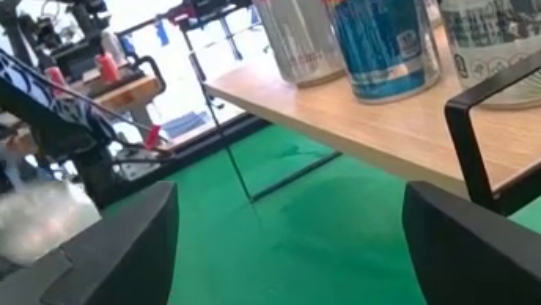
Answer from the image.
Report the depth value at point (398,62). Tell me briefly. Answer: Estimated at 27.1 centimetres.
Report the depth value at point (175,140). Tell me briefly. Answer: Estimated at 89.4 centimetres.
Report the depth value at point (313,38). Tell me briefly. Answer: Estimated at 35.9 centimetres.
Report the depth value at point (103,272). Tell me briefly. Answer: Estimated at 6.8 centimetres.
